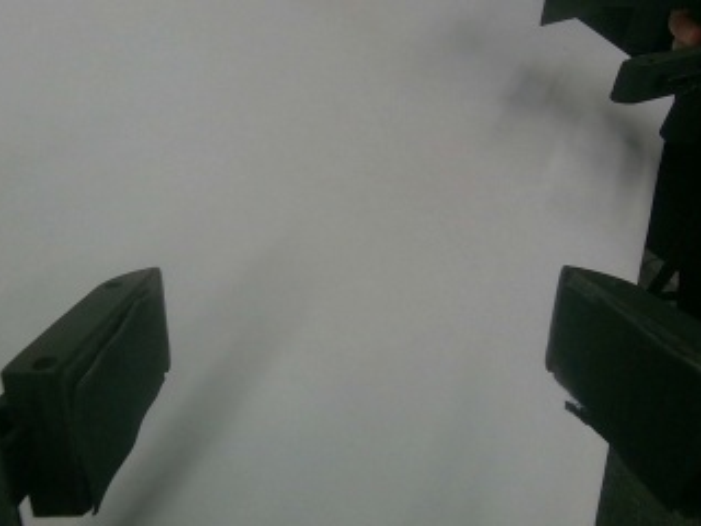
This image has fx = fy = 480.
Is the gap between the camera and the spot at pixel column 594, row 204 smaller than 20 centimetres? Yes or no?
=> no
how far away is the spot at pixel column 327, row 389 from the camera in this shot
Tell me briefly.
=> Estimated at 17.0 centimetres.
Let me know the depth of the spot at pixel column 316, row 209. Answer in a sentence.
=> The depth is 21.6 centimetres.
In this photo, does the spot at pixel column 325, row 294 lie less than 50 centimetres from the point the shot was taken from? Yes or no?
=> yes
Checking: how far is the spot at pixel column 627, row 191 from my camera right now? Tell me briefly.
=> Maybe 34.6 centimetres.
Need to know if the spot at pixel column 614, row 325 is further from the camera than the spot at pixel column 331, row 172. Yes or no?
=> no
